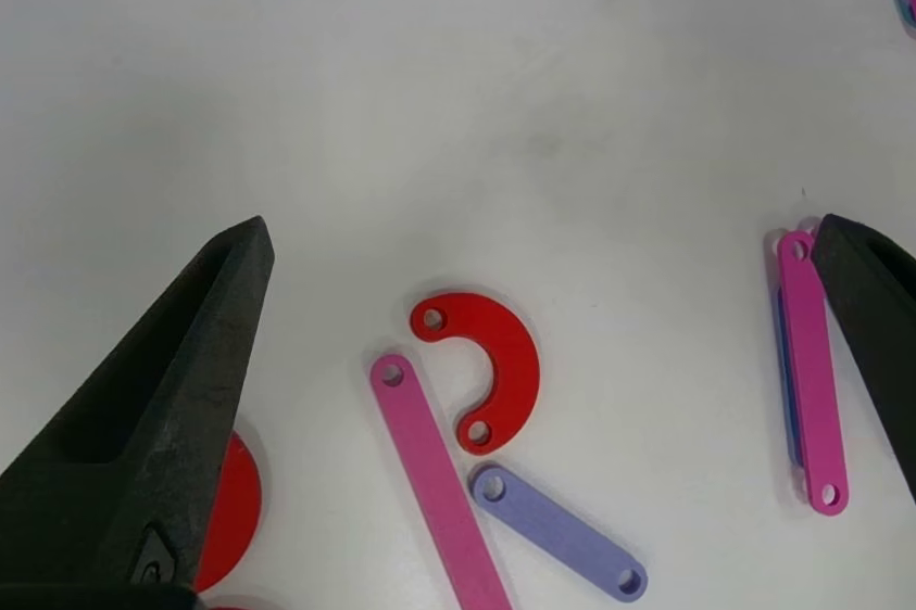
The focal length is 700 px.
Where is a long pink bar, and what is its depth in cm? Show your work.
Position in the image: (826, 458)
Endpoints: (794, 232), (830, 515)
Apparent size = √((830 − 794)² + (515 − 232)²) = 285 px
Real size ≈ 13.0 cm
Depth = focal length × real size / apparent size = 700 × 13.0 / 285 = 31.9 cm
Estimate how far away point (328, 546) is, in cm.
27.5
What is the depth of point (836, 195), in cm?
35.1
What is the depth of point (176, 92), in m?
0.29
